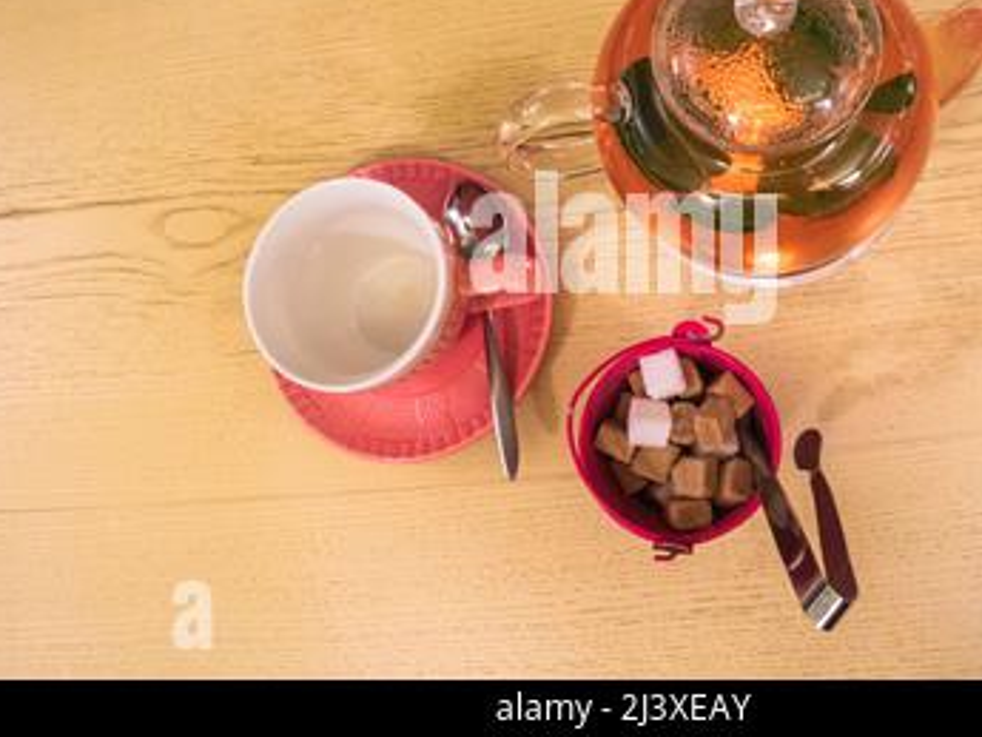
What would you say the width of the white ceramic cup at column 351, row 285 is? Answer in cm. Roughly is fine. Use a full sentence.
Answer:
The white ceramic cup at column 351, row 285 is roughly 9 cm across.
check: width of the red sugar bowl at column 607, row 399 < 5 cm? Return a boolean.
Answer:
False
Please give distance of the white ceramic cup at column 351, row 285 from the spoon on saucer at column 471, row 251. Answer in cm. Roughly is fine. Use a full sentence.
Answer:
From the white ceramic cup at column 351, row 285 to the spoon on saucer at column 471, row 251 it is 6 cm.
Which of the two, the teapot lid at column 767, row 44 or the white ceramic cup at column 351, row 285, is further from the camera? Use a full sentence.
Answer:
Given the teapot lid at column 767, row 44 and the white ceramic cup at column 351, row 285, the farther one from the lens is the white ceramic cup.
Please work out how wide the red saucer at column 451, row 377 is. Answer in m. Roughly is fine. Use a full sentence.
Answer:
The physical width of the red saucer at column 451, row 377 comes out to 0.14 m.
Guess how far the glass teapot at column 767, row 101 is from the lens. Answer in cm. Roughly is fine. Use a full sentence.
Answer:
In this image, the depth of the glass teapot at column 767, row 101 is roughly 51 cm.
